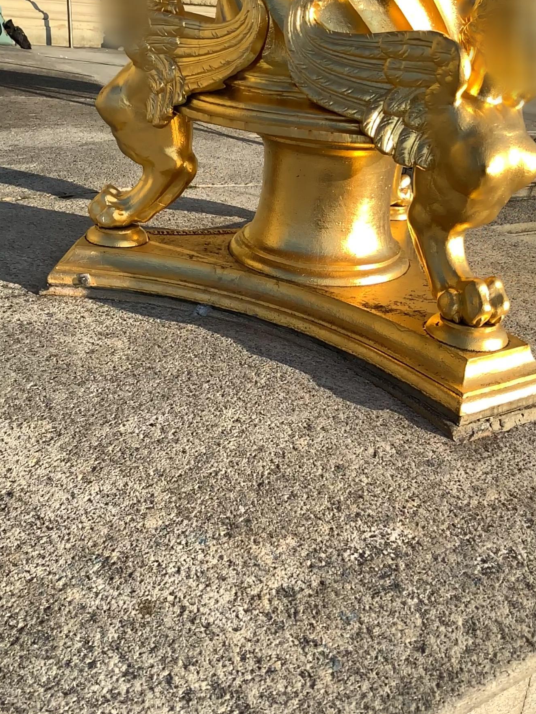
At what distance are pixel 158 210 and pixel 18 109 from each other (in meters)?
1.89

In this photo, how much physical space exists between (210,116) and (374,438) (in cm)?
50

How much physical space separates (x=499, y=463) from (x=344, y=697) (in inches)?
14.9

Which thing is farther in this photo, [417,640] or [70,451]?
[70,451]

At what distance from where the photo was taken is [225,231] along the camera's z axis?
1.33 m

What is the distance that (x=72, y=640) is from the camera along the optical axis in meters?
0.51

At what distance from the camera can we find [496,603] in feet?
1.92

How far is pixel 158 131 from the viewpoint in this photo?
104 centimetres

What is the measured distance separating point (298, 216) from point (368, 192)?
12 cm

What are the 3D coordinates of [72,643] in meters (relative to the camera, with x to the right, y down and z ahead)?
(-0.15, 0.23, 0.51)

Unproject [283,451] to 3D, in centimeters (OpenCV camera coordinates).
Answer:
(2, 11, 75)

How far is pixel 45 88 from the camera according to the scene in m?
3.11

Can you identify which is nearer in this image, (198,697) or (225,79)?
(198,697)

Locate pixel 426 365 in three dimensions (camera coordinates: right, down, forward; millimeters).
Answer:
(210, 12, 860)

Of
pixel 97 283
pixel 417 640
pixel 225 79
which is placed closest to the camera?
pixel 417 640

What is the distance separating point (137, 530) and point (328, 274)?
55 cm

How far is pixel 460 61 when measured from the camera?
77 cm

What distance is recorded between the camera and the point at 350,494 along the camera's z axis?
694mm

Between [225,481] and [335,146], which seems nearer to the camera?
[225,481]

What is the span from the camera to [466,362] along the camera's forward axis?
850 mm

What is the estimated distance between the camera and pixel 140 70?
0.97 meters

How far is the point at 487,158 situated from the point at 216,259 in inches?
18.6

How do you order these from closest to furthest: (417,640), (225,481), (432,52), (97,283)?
(417,640), (225,481), (432,52), (97,283)
